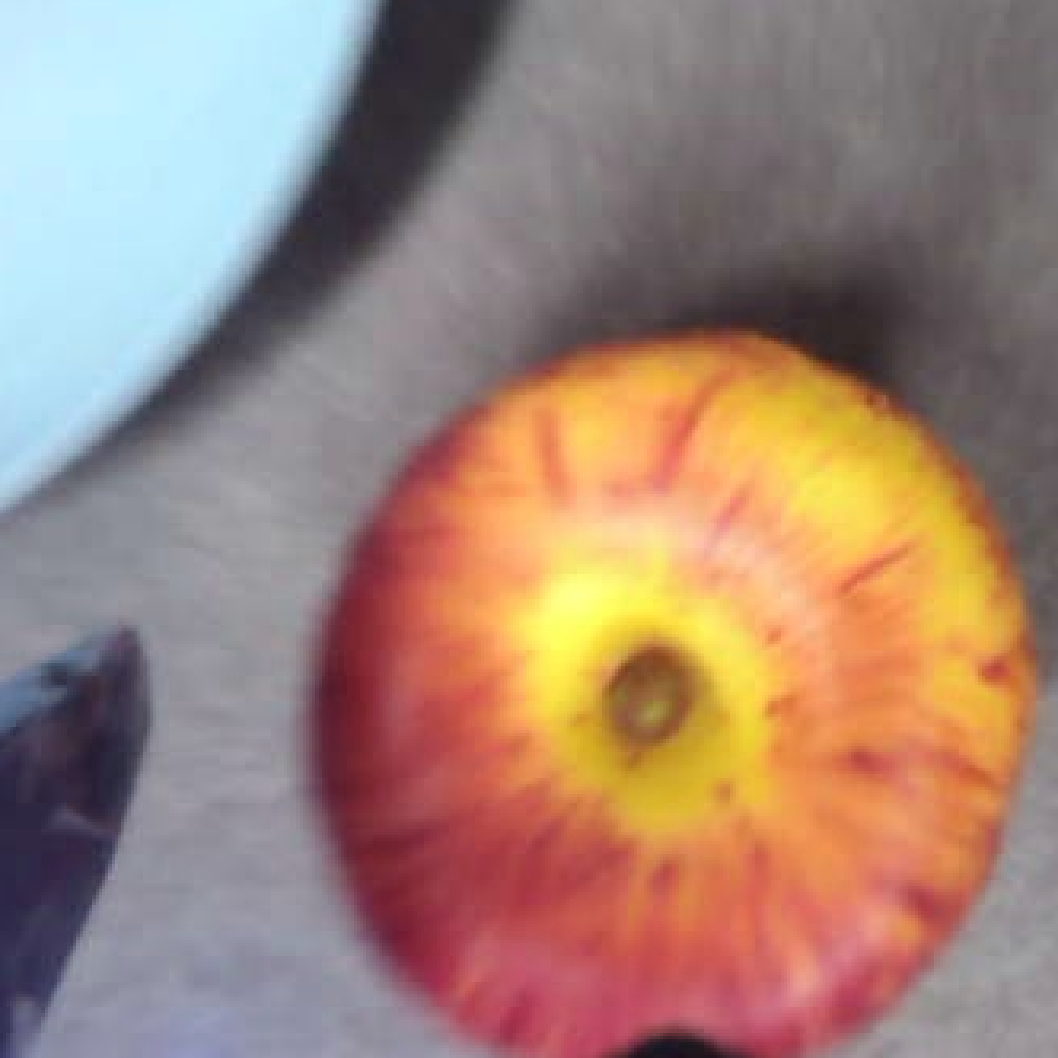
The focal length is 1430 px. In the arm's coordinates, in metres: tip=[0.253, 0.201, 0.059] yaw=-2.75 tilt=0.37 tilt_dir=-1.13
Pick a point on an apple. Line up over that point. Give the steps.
Apple: at (673, 689)
Where the gripper would land: (651, 667)
Gap right in the picture ~ 0.003 m
Gap up in the picture ~ -0.001 m
Picture right, in the arm's axes = (cos(yaw), sin(yaw)) = (cos(-2.75), sin(-2.75)) = (-0.924, -0.382)
Picture up, in the arm's axes = (-sin(yaw), cos(yaw)) = (0.382, -0.924)
Move = gap right * picture right + gap up * picture up = 0.003 * (-0.924, -0.382) + (-0.001) * (0.382, -0.924) = (-0.003, 0.000) m
Target = tip + move = (0.253, 0.201) + (-0.003, 0.000) = (0.250, 0.201) m
Distance to move = sqrt((-0.003)**2 + 0.000**2) = 0.003 m
Already lined up (within 0.02 m)? 0.003 < 0.02, so yes
